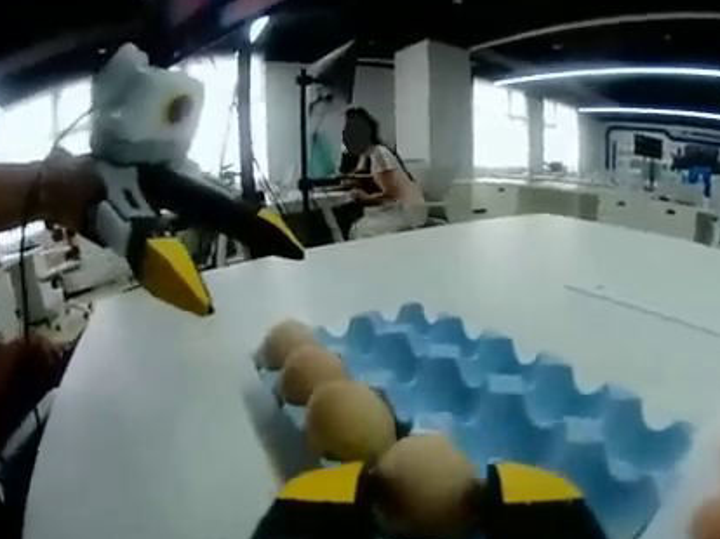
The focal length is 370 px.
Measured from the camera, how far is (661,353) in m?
0.220

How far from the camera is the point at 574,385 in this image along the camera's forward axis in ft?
0.561

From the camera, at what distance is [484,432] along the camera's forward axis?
153 millimetres

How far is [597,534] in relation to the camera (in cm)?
4.9

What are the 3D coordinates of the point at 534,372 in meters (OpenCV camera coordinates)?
(0.101, 0.060, 0.189)

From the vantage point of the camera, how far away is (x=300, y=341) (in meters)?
0.217

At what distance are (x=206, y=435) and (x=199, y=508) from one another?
0.205 ft

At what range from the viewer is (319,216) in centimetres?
221.4

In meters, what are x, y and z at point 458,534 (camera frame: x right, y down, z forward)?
(0.027, 0.083, 0.089)

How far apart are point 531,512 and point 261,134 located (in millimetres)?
4672

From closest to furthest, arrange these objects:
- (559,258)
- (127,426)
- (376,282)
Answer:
(127,426) < (376,282) < (559,258)

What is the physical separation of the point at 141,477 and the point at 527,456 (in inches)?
8.40

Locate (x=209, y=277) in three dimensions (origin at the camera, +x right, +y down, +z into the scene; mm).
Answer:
(-255, 9, 578)

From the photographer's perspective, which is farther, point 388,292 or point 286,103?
point 286,103

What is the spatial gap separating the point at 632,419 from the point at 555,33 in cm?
474.7

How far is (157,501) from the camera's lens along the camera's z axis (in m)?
0.145

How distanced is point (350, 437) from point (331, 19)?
441.0 cm

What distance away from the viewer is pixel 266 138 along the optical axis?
13.967 ft

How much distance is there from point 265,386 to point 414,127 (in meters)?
4.373

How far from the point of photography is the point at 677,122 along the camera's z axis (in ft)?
13.327

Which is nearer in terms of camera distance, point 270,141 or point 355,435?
point 355,435

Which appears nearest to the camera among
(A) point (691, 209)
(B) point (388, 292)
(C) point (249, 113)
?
(B) point (388, 292)

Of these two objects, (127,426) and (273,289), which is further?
(273,289)
